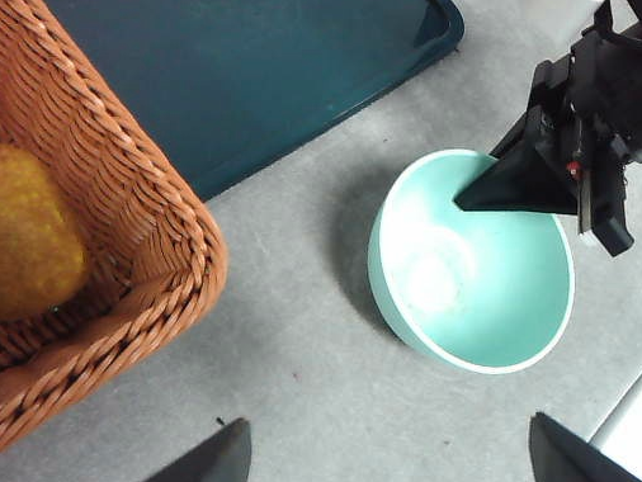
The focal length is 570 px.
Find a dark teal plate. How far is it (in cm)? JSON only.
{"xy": [258, 65], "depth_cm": 34.3}
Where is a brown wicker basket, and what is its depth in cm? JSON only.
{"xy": [144, 269], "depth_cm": 26.2}
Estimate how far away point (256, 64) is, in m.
0.343
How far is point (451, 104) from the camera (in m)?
0.397
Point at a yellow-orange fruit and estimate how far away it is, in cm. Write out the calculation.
Location: (22, 236)
Endpoints: (32, 155), (32, 316)
Apparent size = 316 - 155 = 161 px
Actual size ~ 6.6 cm
Depth = focal length * actual size / apparent size = 570 * 6.6 / 161 = 23.4 cm
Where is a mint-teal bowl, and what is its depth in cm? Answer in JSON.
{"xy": [485, 274], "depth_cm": 36.4}
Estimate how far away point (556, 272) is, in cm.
32.3
